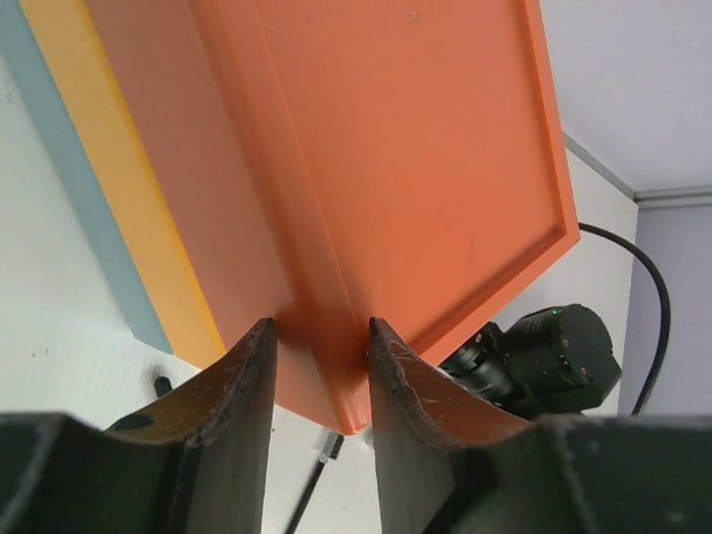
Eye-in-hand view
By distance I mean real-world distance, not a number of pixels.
distance the spot at (109, 77) to the spot at (465, 250): 144 mm
the spot at (579, 72) depth from viewpoint: 560 mm
depth at the spot at (500, 171): 199 mm
sensor-to-spot at (465, 250) distance: 185 mm
closest between the spot at (39, 343) and the spot at (673, 205): the spot at (39, 343)
viewer distance to the spot at (109, 77): 163 mm
dist the spot at (300, 423) to the spot at (39, 343): 210 mm
distance camera to the spot at (300, 423): 399 mm
